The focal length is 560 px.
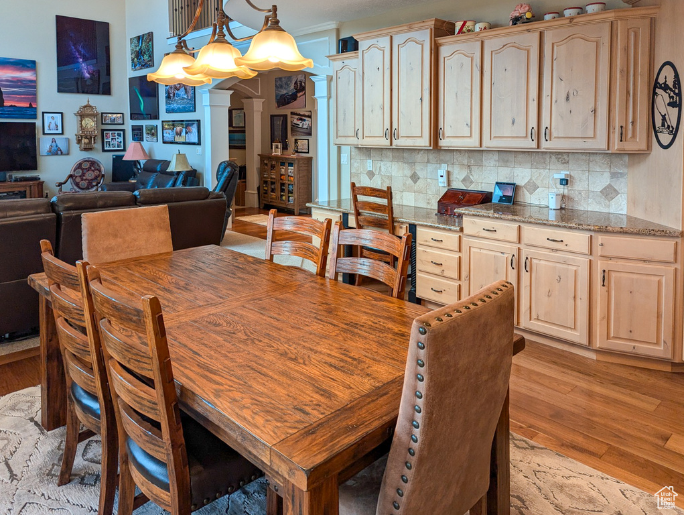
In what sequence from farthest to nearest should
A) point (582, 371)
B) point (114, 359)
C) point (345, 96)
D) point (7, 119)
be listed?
point (7, 119)
point (345, 96)
point (582, 371)
point (114, 359)

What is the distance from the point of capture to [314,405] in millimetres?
1382

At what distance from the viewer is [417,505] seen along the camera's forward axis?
133cm

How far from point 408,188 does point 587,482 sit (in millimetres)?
3375

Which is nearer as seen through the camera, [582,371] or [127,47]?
[582,371]

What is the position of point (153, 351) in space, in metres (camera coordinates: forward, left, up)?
(1.39, 0.47, -0.23)

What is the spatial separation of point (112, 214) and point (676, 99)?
3.25m

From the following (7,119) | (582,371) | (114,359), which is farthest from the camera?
(7,119)

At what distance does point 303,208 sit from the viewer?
991 centimetres

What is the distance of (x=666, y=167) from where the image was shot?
10.9 ft

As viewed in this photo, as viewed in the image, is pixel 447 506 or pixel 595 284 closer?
pixel 447 506

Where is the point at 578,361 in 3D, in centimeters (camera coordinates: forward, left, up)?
(357, -152, -67)

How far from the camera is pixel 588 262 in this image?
3.46 m

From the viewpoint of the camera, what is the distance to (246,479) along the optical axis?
1.67m

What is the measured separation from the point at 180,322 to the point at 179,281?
594 mm

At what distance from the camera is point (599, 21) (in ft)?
11.6

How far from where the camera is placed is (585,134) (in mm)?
3682

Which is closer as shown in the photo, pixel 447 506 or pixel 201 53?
pixel 447 506

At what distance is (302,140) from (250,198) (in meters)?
1.74

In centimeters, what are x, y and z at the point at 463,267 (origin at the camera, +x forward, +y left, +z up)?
(418, -91, -8)

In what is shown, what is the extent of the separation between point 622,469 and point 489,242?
6.21 ft

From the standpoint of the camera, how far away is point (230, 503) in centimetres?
221

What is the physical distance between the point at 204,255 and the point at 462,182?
8.45 feet
